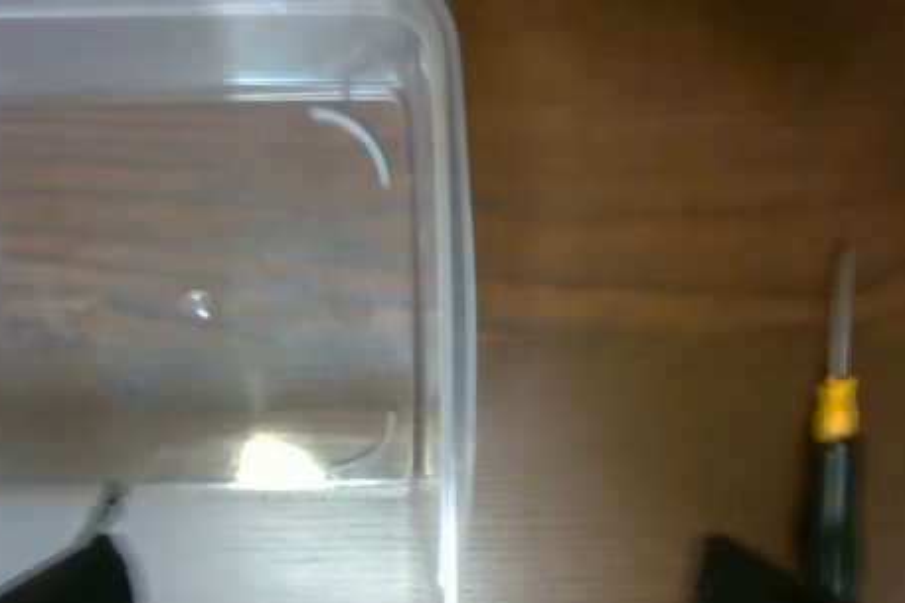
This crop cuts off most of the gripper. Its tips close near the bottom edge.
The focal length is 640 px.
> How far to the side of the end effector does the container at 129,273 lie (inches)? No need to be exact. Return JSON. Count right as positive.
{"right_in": -4}
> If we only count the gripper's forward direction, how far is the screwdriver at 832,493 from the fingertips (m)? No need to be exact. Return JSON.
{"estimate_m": 0.14}
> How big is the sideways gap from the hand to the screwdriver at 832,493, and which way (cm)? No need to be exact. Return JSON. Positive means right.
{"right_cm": 17}
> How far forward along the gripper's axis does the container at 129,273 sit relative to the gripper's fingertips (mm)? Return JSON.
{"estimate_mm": 172}
